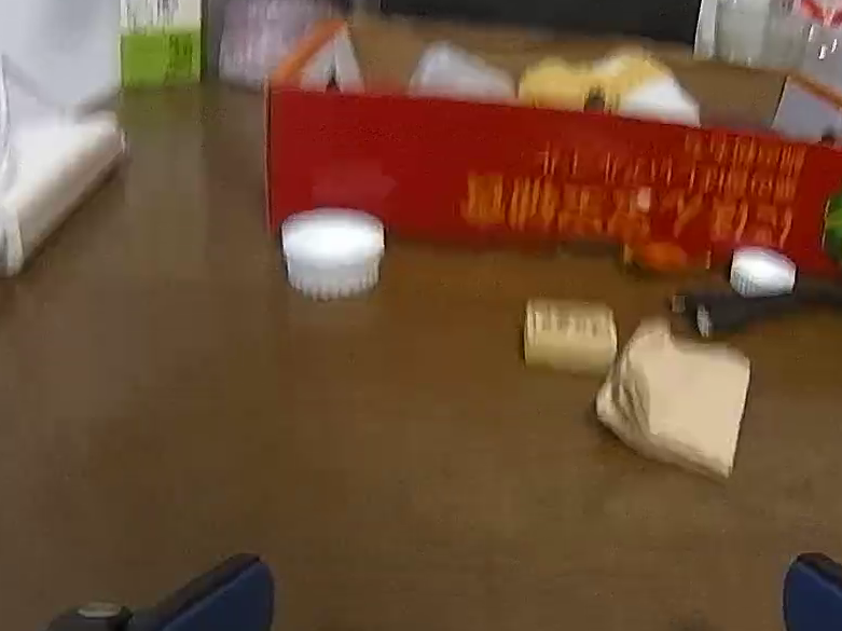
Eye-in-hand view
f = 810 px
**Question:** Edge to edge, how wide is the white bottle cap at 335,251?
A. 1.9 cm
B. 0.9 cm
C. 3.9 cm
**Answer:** C

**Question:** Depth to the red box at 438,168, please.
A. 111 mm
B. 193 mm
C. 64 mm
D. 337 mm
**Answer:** D

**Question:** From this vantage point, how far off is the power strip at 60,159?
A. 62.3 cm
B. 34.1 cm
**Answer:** B

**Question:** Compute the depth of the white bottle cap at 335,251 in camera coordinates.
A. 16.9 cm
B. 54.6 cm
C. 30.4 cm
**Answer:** C

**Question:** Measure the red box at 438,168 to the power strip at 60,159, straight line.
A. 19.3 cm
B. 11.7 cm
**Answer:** A

